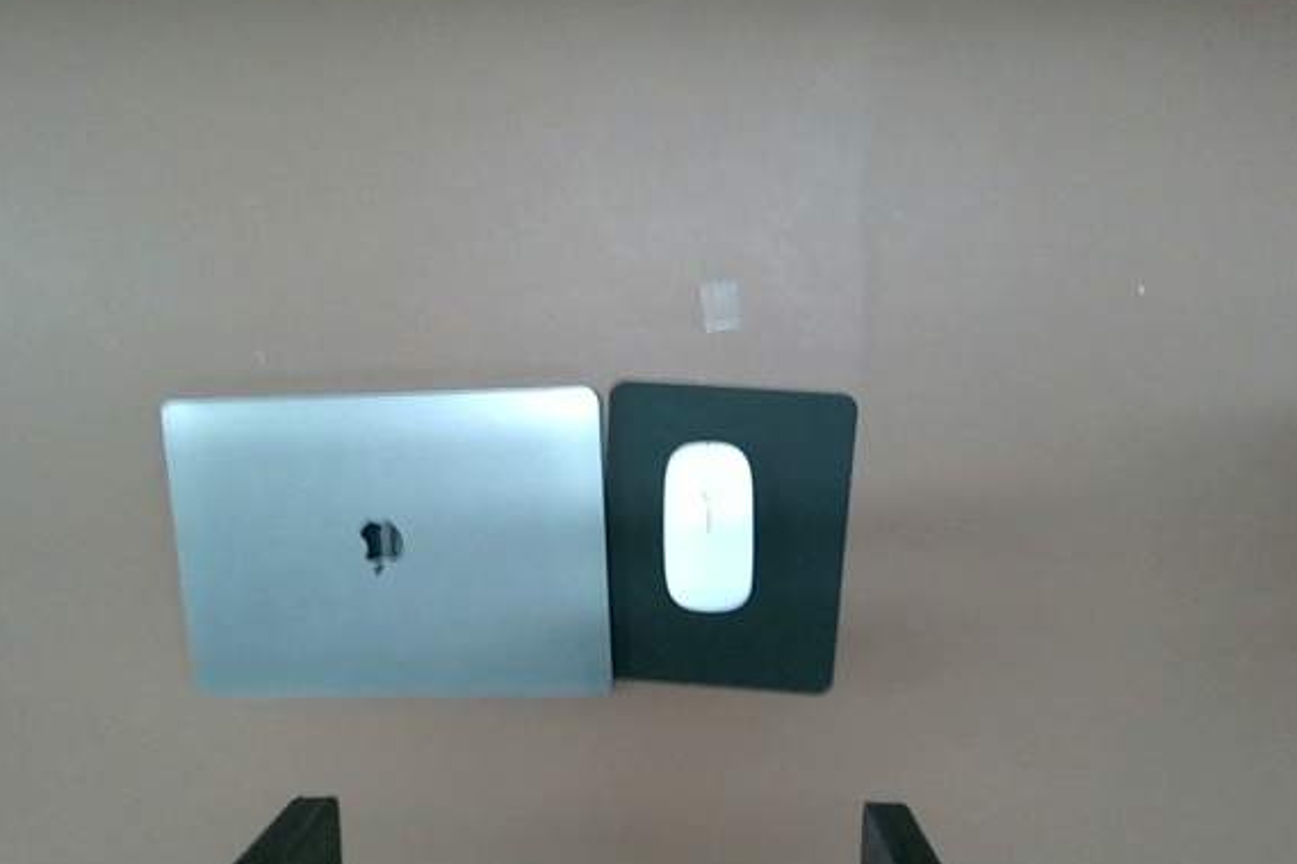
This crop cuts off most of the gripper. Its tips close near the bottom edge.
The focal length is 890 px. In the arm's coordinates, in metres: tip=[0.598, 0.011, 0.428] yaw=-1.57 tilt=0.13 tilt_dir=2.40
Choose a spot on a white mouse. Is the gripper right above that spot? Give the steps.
White mouse: pixel (710, 477)
Spot straight below the gripper: (699, 464)
Offset right in the image ~ 0.007 m
Offset up in the image ~ -0.008 m
Image right, in the arm's axes = (cos(yaw), sin(yaw)) = (cos(-1.57), sin(-1.57)) = (0.001, -1.000)
Image up, in the arm's axes = (-sin(yaw), cos(yaw)) = (1.000, 0.001)
Move = offset right * image right + offset up * image up = 0.007 * (0.001, -1.000) + (-0.008) * (1.000, 0.001) = (-0.008, -0.007) m
Target = tip + move = (0.598, 0.011) + (-0.008, -0.007) = (0.590, 0.004) m
Length of the move = sqrt((-0.008)**2 + (-0.007)**2) = 0.011 m
Lined up (within 0.02 m)? 0.011 < 0.02, so yes
